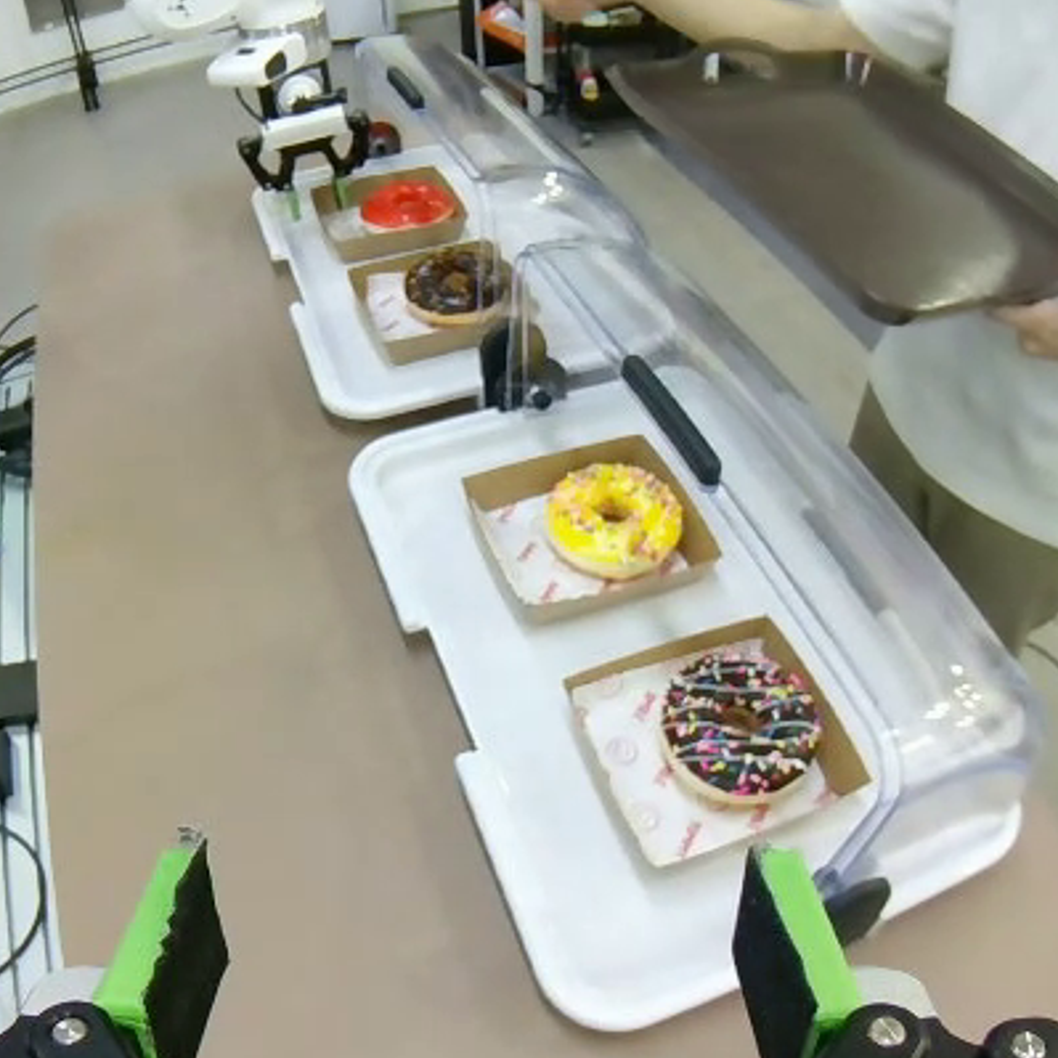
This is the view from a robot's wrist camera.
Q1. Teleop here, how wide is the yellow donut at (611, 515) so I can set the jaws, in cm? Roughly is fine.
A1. 9 centimetres.

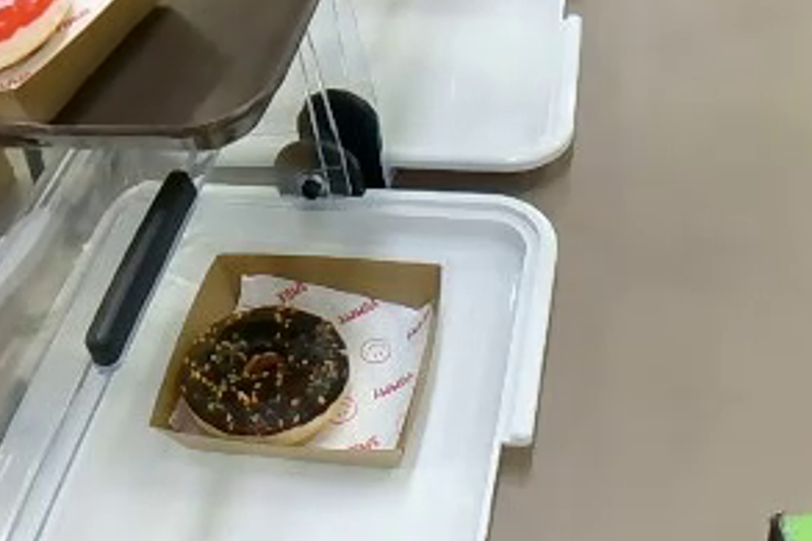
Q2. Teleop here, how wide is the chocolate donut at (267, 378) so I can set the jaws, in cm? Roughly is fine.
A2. 9 centimetres.

